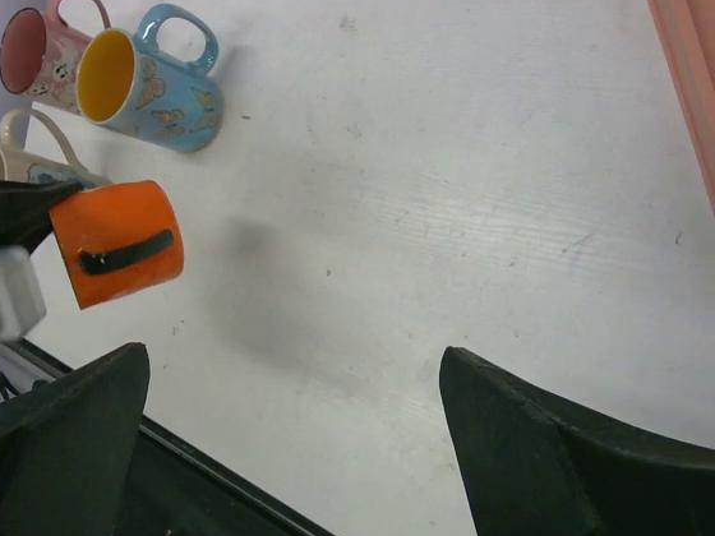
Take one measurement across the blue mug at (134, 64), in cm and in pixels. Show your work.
Actual size ~ 12.8 cm
Opposite edges: (86, 50), (220, 91)
Apparent size = sqrt((220 - 86)**2 + (91 - 50)**2) = 140 px
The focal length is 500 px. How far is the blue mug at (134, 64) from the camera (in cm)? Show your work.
Distance from the camera = focal length * actual size / apparent size = 500 * 12.8 / 140 = 45.7 cm
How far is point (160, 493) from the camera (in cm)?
55.5
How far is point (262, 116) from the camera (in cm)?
49.2
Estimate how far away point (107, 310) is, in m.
0.611
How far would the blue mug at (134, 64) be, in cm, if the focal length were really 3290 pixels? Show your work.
Distance from the camera = focal length * actual size / apparent size = 3290 * 12.8 / 140 = 300.8 cm
